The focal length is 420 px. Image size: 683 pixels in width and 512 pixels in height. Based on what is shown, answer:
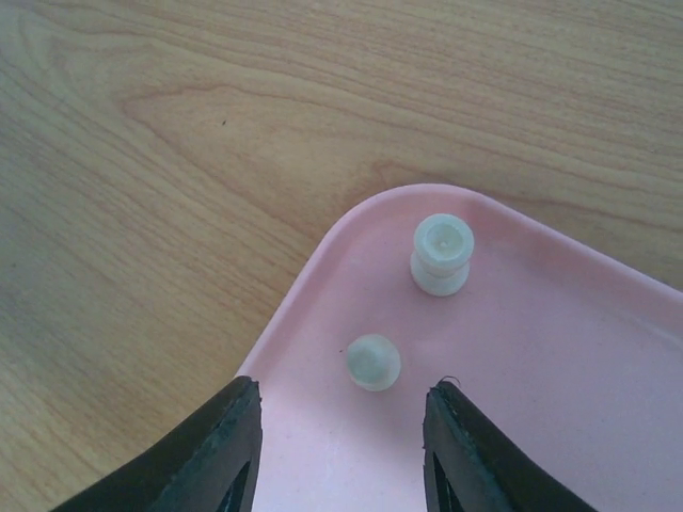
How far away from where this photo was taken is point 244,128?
0.512ft

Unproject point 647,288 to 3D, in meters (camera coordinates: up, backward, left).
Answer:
(-0.009, -0.113, -0.083)

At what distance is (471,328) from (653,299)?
1.92 inches

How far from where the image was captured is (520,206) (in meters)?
0.129

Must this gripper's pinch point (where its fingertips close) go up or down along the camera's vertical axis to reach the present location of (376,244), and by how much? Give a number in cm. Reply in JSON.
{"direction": "up", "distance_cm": 3.7}

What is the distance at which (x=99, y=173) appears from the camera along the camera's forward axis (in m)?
0.166

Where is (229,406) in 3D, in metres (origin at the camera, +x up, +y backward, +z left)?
(-0.026, -0.072, 0.019)

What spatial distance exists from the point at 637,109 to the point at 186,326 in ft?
0.529

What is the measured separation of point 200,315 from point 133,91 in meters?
0.101

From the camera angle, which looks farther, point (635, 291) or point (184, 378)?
point (184, 378)

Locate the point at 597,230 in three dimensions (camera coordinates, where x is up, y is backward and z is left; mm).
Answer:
(7, -122, -75)

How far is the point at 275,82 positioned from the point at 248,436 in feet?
0.417

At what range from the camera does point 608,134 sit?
128 millimetres

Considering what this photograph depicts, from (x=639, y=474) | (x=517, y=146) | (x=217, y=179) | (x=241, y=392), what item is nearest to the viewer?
(x=241, y=392)

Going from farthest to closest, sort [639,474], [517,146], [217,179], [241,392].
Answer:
[217,179] > [517,146] > [639,474] > [241,392]

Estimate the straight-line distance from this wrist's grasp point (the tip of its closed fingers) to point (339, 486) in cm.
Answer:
4.0

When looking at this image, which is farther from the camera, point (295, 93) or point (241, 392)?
point (295, 93)

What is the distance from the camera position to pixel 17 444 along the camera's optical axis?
14.5 centimetres

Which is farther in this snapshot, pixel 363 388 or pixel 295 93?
pixel 295 93

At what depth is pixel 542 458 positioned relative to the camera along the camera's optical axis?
11.0 cm

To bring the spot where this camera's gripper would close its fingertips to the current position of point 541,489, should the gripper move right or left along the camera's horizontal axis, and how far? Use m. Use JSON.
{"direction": "right", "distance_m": 0.024}

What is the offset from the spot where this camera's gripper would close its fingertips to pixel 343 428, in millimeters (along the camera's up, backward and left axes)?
(-17, -27, 1)

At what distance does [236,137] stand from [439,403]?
120 millimetres

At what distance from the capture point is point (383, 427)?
0.120m

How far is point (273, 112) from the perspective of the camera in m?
0.155

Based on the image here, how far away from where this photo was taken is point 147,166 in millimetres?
161

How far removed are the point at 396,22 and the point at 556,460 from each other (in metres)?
0.151
